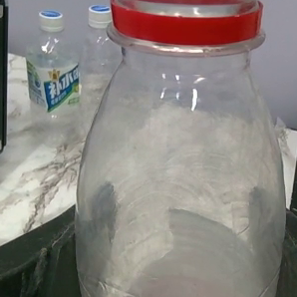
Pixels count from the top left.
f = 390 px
Question: Q: distance between the bottle at x=177, y=204 and point x=91, y=268?
Answer: about 30 mm

Question: depth of point x=282, y=275
Answer: about 93 mm

Question: The bottle at x=177, y=204 — depth?
Answer: about 81 mm

Question: Estimate depth: point x=91, y=268.
Answer: about 95 mm

Question: the depth at point x=194, y=164?
Answer: about 80 mm

Question: Determine whether point x=281, y=22 or point x=231, y=37 is closer to the camera.
Answer: point x=231, y=37

